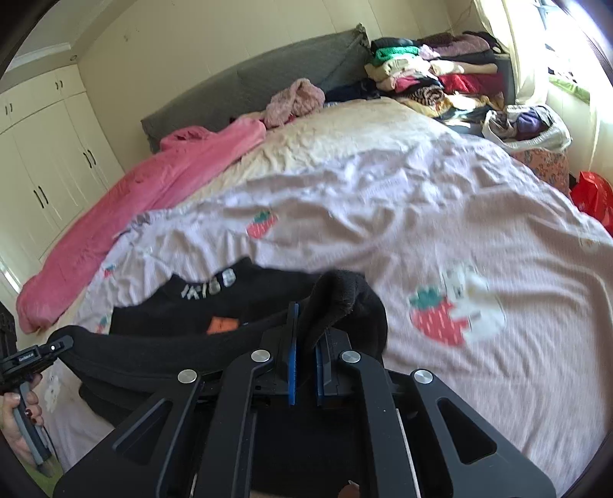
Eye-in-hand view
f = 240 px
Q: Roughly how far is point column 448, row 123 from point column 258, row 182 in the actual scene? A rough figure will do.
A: 1.27m.
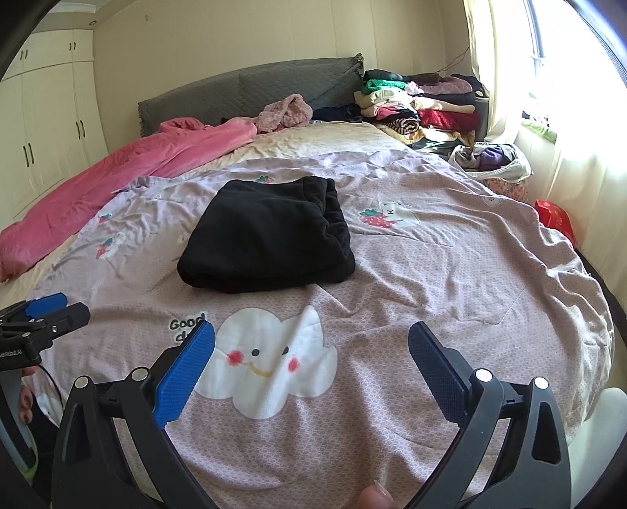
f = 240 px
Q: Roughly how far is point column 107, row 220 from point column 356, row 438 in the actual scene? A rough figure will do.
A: 0.87m.
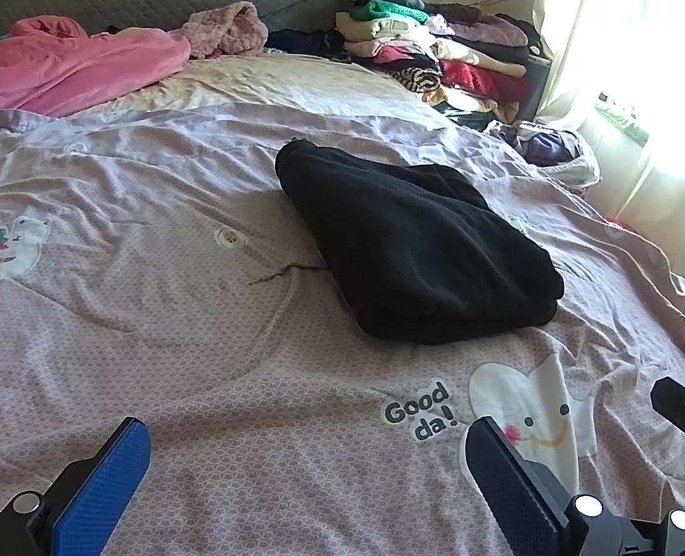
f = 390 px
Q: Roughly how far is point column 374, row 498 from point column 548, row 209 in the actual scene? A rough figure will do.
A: 0.52m.
